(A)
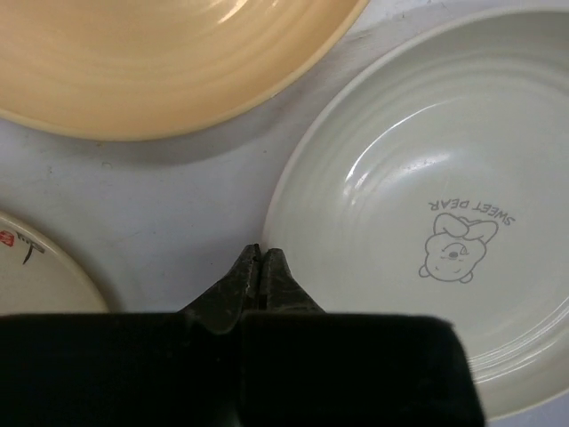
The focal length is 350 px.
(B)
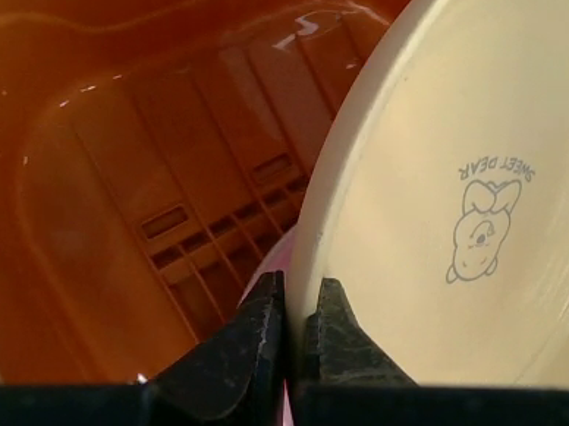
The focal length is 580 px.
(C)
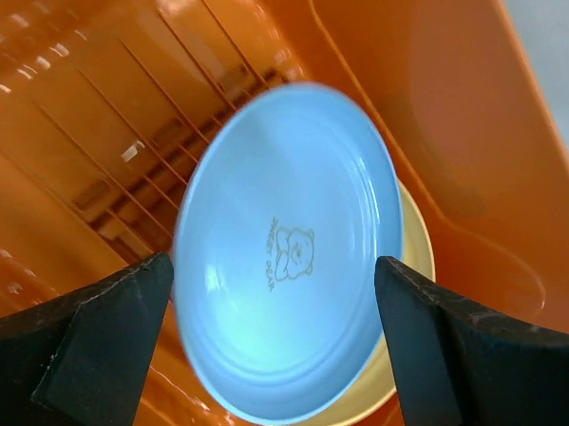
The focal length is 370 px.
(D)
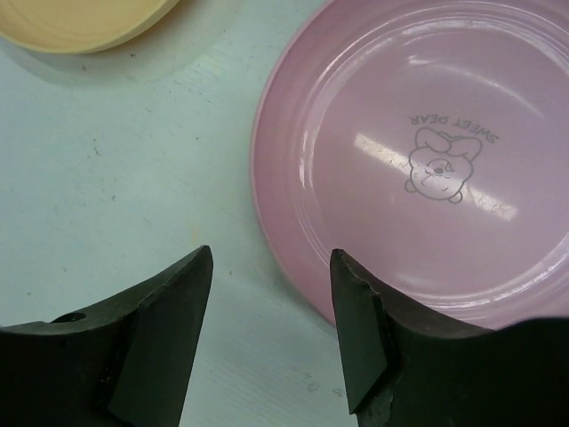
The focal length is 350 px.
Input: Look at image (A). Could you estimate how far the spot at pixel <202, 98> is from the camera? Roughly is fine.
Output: 129mm.
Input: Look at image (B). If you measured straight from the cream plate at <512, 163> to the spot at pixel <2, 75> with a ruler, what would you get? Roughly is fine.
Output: 188mm.
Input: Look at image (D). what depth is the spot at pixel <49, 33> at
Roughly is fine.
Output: 225mm.
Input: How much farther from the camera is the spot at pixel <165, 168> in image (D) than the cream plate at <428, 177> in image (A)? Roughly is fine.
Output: 62mm.
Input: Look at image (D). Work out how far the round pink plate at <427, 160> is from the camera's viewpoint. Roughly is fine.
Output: 187mm.
